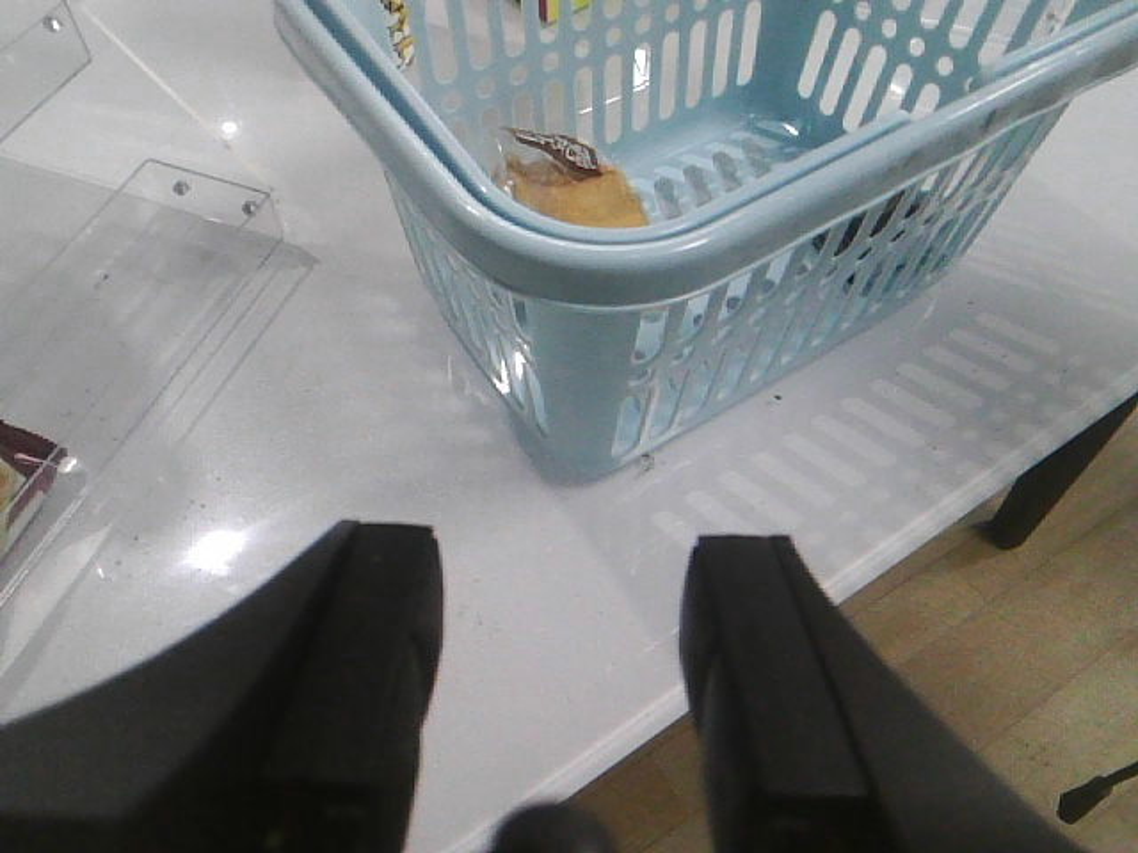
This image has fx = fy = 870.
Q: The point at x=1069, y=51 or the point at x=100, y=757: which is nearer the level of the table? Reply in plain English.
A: It's the point at x=1069, y=51.
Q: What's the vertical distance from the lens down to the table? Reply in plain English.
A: The camera is at 361 millimetres.
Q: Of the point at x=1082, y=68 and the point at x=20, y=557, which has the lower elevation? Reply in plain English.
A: It's the point at x=20, y=557.
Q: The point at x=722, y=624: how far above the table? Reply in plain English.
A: Its height is 271 millimetres.
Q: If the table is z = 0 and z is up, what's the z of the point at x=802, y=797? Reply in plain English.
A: Its height is 285 millimetres.
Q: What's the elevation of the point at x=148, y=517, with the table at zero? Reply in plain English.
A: Its height is 0 millimetres.
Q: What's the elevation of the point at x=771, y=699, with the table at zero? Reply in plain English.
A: Its height is 278 millimetres.
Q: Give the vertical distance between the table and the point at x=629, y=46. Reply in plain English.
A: It's 84 millimetres up.
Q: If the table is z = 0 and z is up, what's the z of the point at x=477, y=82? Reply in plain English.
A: Its height is 96 millimetres.
